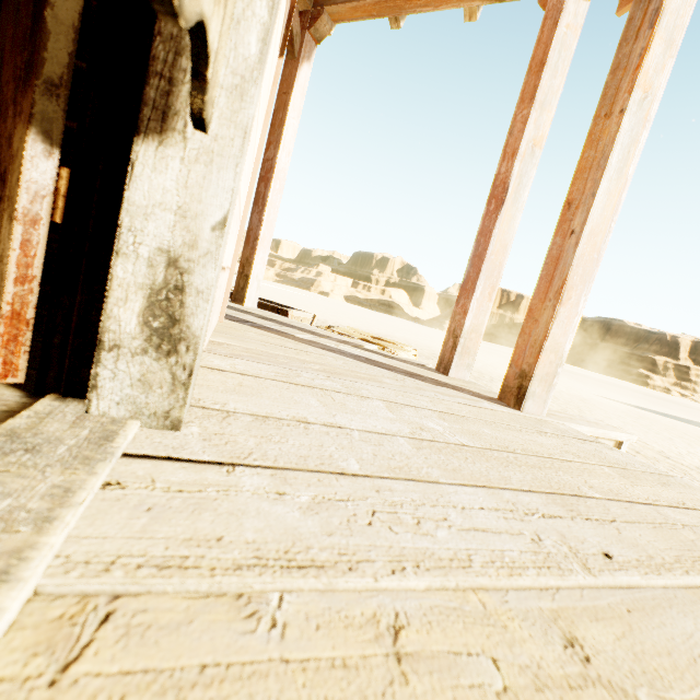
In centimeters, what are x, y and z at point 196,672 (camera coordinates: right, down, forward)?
(-12, 24, 27)

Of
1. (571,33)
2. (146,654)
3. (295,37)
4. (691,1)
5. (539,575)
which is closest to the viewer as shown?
(146,654)

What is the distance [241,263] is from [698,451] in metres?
7.05

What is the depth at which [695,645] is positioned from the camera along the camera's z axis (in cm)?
45

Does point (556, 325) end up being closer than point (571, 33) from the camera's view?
Yes

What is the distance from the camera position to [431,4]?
265cm

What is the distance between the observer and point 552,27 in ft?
7.07

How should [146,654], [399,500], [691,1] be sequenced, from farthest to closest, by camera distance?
[691,1] → [399,500] → [146,654]

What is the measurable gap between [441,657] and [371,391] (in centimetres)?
101

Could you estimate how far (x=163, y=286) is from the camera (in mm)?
563

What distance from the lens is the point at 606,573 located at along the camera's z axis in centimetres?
55

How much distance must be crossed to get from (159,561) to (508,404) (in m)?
1.82

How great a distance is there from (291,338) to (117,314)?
1.57m

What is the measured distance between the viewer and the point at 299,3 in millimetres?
2977

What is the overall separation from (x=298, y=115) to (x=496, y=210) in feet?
6.96

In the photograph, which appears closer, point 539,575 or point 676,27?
point 539,575

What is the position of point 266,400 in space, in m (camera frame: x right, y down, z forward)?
(-0.22, 0.13, 0.90)

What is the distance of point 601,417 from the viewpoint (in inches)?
241

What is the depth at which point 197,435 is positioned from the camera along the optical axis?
62 centimetres

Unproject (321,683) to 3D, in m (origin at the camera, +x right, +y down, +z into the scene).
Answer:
(-0.02, 0.27, 0.28)

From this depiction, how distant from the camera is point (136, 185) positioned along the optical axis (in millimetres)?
525

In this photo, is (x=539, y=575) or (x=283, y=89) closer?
(x=539, y=575)

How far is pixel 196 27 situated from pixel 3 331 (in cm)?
53
